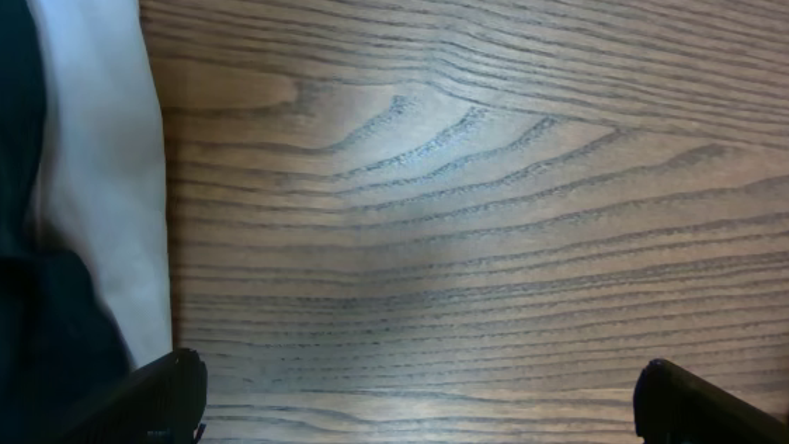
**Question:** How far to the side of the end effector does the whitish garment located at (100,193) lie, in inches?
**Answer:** Close to 3.8 in left.

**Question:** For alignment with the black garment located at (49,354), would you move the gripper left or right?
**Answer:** Going by the photo, left.

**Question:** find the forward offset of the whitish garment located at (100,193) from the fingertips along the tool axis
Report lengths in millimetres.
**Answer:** 55 mm ahead.

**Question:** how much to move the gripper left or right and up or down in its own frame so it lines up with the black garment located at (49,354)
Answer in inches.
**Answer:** It's 4.5 in left and 1.1 in down.

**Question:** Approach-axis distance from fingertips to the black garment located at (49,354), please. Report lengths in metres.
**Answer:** 0.034 m or so.

